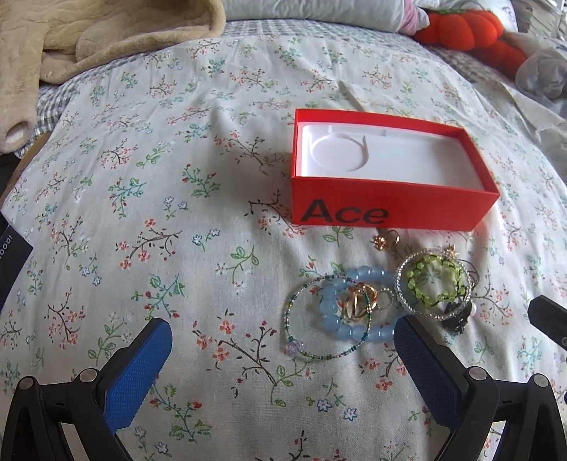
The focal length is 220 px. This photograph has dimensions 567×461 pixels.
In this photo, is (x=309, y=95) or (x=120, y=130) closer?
(x=120, y=130)

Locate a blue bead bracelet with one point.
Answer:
(330,309)

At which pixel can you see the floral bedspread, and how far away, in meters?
[177, 213], 0.220 meters

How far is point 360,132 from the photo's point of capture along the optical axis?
228 millimetres

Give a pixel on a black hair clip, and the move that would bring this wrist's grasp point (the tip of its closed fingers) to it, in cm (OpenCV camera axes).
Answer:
(457, 319), offset (12.8, 2.4, 2.3)

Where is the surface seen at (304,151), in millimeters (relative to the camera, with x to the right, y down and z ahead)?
(17, -74, 212)

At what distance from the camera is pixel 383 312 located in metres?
0.179

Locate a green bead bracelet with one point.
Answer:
[436, 280]

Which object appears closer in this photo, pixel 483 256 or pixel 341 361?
pixel 341 361

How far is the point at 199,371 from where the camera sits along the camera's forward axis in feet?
0.498

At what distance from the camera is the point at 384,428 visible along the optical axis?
128 mm

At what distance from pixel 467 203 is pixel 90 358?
1.075ft

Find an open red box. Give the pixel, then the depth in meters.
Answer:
(390, 209), 0.194 meters

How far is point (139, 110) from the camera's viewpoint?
1.094 feet

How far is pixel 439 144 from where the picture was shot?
0.711 feet

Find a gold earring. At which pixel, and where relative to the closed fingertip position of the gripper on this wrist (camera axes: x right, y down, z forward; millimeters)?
(386,239), offset (89, -34, 82)

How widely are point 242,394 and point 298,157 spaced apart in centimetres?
18.0

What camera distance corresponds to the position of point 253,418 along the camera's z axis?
135mm

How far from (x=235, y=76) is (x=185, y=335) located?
40.5 cm

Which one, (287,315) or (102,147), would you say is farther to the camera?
(102,147)

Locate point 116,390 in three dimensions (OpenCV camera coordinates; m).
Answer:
(-0.051, 0.046, 0.056)

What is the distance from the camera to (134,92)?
1.239 ft

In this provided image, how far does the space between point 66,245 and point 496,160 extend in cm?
55.5
